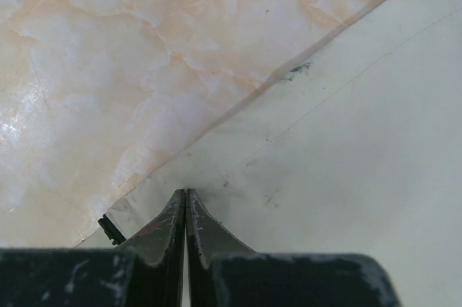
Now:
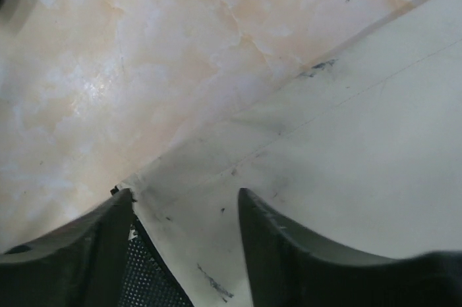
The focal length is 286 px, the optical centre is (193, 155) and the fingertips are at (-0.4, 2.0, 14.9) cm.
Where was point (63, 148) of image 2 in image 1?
out of view
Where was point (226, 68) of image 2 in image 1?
[160, 90]
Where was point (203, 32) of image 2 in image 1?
[129, 54]
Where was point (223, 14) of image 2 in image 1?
[147, 34]
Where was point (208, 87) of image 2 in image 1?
[145, 112]
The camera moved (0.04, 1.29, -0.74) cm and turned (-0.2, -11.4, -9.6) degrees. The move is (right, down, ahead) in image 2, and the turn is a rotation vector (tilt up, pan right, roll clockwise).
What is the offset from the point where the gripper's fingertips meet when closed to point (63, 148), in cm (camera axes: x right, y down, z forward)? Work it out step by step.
Same point in image 1: out of view, so can't triangulate
Estimated depth ≈ 17.0 cm
Right of the camera = (x − centre x) × depth ÷ focal length = (63 − 193) × 17.0 ÷ 286 = -7.7 cm
Down from the camera = (y − centre y) × depth ÷ focal length = (148 − 155) × 17.0 ÷ 286 = -0.4 cm
From the fingertips = (right, down, depth) − fingertips = (-7.7, -0.4, 17.0) − (-0.4, 2.0, 14.9) = (-7.3, -2.4, 2.1) cm
Is that point where the fingertips would close? no
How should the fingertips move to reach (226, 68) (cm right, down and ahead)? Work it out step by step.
Same point in image 1: (160, 90)
Lens distortion: small
With the camera's turn undone = (160, 90) rotated by (0.2, 11.4, 9.6) degrees = (228, 89)
Shift in y = 89 − 68 = 21 px
Pixels from centre = 89 − 155 = -66 px
Depth = (focal length × move down − pixels from centre × move ahead) ÷ shift = (286 × 1.29 − (-66) × (-0.74)) ÷ 21 = (368.94 − 48.84) ÷ 21 = 320.1 ÷ 21 = 15.2 cm
Right of the camera = (x − centre x) × depth ÷ focal length = (226 − 193) × 15.2 ÷ 286 = 1.8 cm
Down from the camera = (y − centre y) × depth ÷ focal length = (68 − 155) × 15.2 ÷ 286 = -4.6 cm
From the fingertips = (right, down, depth) − fingertips = (1.8, -4.6, 15.2) − (-0.4, 2.0, 14.9) = (2.2, -6.6, 0.3) cm
Is that point where the fingertips would close? no
